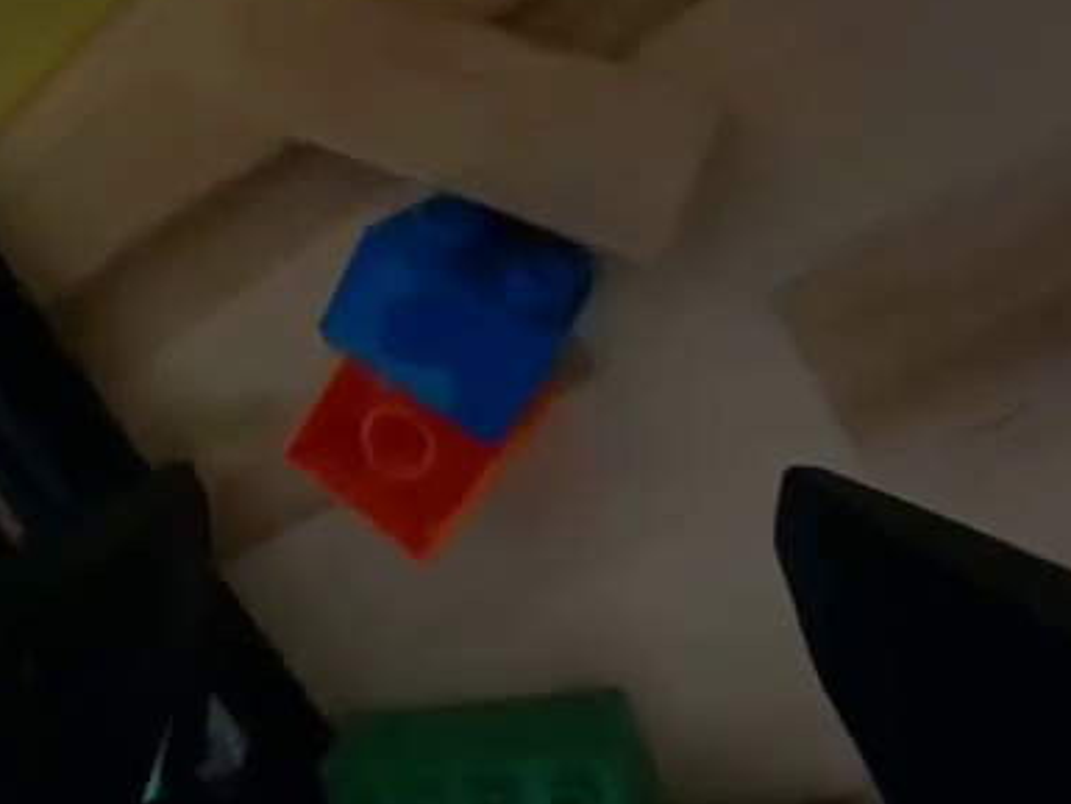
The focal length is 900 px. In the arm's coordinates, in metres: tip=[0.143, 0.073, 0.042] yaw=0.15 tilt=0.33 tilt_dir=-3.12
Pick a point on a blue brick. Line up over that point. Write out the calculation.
Blue brick: pixel (460, 304)
Going straight down, the gripper lands at: (582, 377)
Error right in the picture ≈ -0.012 m
Error up in the picture ≈ 0.019 m
Picture right, in the arm's axes = (cos(yaw), sin(yaw)) = (cos(0.15), sin(0.15)) = (0.989, 0.149)
Picture up, in the arm's axes = (-sin(yaw), cos(yaw)) = (-0.149, 0.989)
Move = error right * picture right + error up * picture up = -0.012 * (0.989, 0.149) + 0.019 * (-0.149, 0.989) = (-0.015, 0.017) m
Target = tip + move = (0.143, 0.073) + (-0.015, 0.017) = (0.128, 0.090) m
Length of the move = sqrt((-0.015)^2 + 0.017^2) = 0.023 m
Lined up to begin with (within 0.02 m)? 0.023 >= 0.02, so no
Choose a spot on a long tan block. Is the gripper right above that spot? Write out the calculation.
Long tan block: pixel (474, 98)
Going straight down, the gripper lands at: (582, 377)
Error right in the picture ≈ -0.015 m
Error up in the picture ≈ 0.047 m
Picture right, in the arm's axes = (cos(yaw), sin(yaw)) = (cos(0.15), sin(0.15)) = (0.989, 0.149)
Picture up, in the arm's axes = (-sin(yaw), cos(yaw)) = (-0.149, 0.989)
Move = error right * picture right + error up * picture up = -0.015 * (0.989, 0.149) + 0.047 * (-0.149, 0.989) = (-0.022, 0.044) m
Target = tip + move = (0.143, 0.073) + (-0.022, 0.044) = (0.121, 0.117) m
Length of the move = sqrt((-0.022)^2 + 0.044^2) = 0.049 m
Lined up (within 0.02 m)? 0.049 >= 0.02, so no
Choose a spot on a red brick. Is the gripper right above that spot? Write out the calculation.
Red brick: pixel (404, 460)
Going straight down, the gripper lands at: (582, 377)
Error right in the picture ≈ -0.024 m
Error up in the picture ≈ -0.010 m
Picture right, in the arm's axes = (cos(yaw), sin(yaw)) = (cos(0.15), sin(0.15)) = (0.989, 0.149)
Picture up, in the arm's axes = (-sin(yaw), cos(yaw)) = (-0.149, 0.989)
Move = error right * picture right + error up * picture up = -0.024 * (0.989, 0.149) + (-0.010) * (-0.149, 0.989) = (-0.022, -0.013) m
Target = tip + move = (0.143, 0.073) + (-0.022, -0.013) = (0.121, 0.060) m
Length of the move = sqrt((-0.022)^2 + (-0.013)^2) = 0.026 m
Lined up (within 0.02 m)? 0.026 >= 0.02, so no
